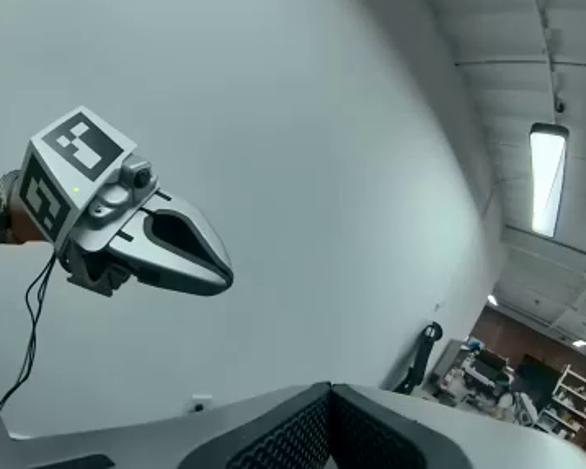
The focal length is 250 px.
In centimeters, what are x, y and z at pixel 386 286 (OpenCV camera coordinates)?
(53.6, 30.0, 133.9)

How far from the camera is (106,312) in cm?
66.0

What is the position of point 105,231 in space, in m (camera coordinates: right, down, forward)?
(-0.154, -0.006, 0.184)

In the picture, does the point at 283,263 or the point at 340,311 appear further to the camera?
the point at 340,311

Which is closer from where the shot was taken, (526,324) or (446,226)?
(446,226)

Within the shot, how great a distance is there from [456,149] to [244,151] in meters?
1.325

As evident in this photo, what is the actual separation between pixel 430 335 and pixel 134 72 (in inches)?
92.39

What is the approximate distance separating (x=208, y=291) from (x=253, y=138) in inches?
25.40

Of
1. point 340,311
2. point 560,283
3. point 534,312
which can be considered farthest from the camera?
point 534,312

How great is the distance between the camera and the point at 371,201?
42.75 inches

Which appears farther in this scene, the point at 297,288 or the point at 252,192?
the point at 297,288

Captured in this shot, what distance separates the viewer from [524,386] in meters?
3.774

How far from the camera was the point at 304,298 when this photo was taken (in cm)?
104.5

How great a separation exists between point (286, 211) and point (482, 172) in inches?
67.94

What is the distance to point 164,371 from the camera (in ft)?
2.627

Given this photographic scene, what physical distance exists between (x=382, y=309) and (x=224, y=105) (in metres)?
1.320

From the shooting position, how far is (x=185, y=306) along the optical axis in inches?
31.15

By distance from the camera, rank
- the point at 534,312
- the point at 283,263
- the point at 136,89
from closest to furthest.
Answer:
the point at 136,89 → the point at 283,263 → the point at 534,312

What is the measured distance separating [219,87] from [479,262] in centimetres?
267.6

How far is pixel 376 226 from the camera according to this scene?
1.146 m

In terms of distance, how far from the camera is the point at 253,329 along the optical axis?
0.956 m

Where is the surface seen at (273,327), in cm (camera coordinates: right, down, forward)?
(-8.9, 39.1, 100.4)

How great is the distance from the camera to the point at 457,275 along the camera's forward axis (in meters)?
1.885
